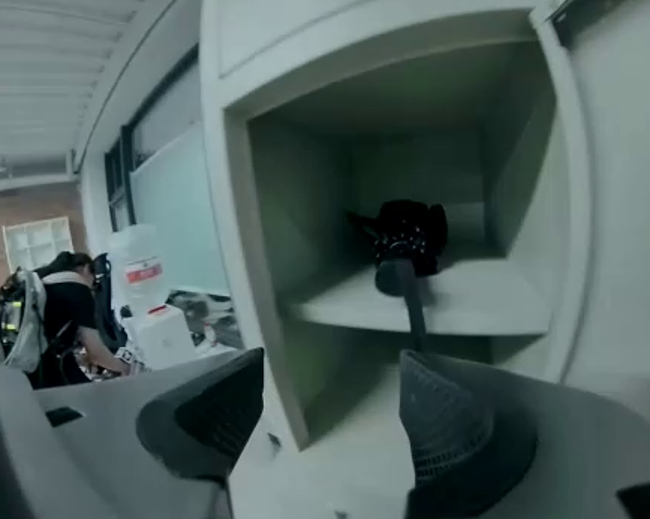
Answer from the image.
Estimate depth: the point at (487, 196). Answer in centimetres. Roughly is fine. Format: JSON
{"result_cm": 38}
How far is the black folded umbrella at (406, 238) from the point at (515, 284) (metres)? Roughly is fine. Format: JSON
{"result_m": 0.14}
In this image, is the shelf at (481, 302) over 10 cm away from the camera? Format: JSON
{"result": true}
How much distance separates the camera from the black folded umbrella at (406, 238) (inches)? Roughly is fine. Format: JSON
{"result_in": 11}
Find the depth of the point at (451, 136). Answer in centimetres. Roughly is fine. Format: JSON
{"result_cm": 40}
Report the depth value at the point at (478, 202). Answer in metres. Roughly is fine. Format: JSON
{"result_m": 0.42}
